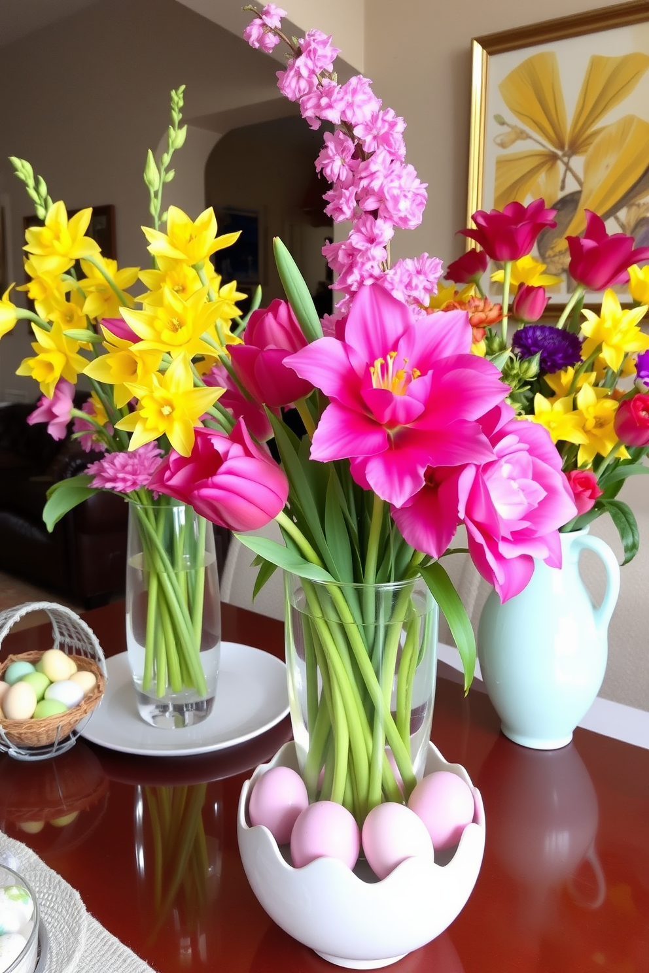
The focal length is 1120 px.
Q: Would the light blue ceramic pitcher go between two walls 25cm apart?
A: Yes.
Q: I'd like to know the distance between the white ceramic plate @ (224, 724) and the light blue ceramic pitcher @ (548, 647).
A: Approximately 36.9cm.
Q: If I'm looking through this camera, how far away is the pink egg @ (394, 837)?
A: I'd say 86.7cm.
